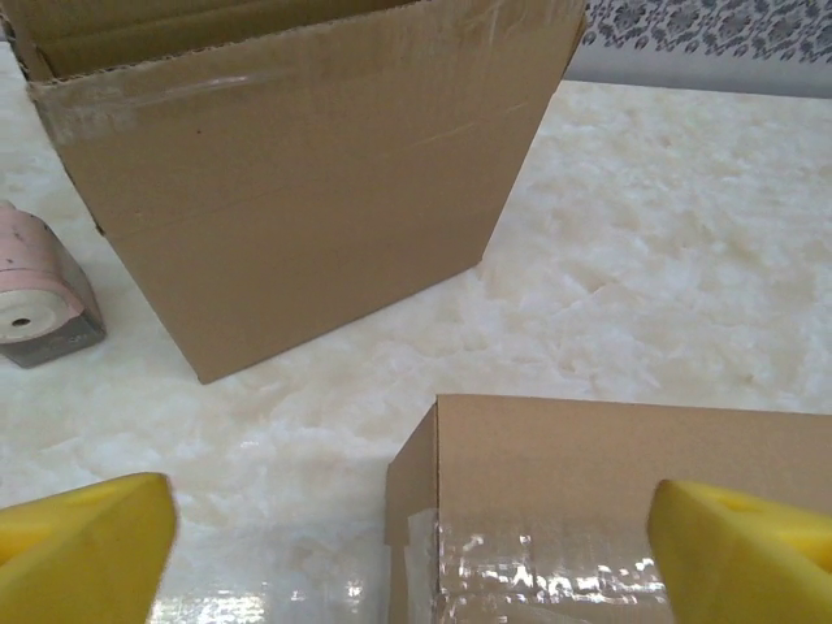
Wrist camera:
Please report the distance between the fingertips and the sealed express box at (x=624, y=507). (in millimetres)
121 millimetres.
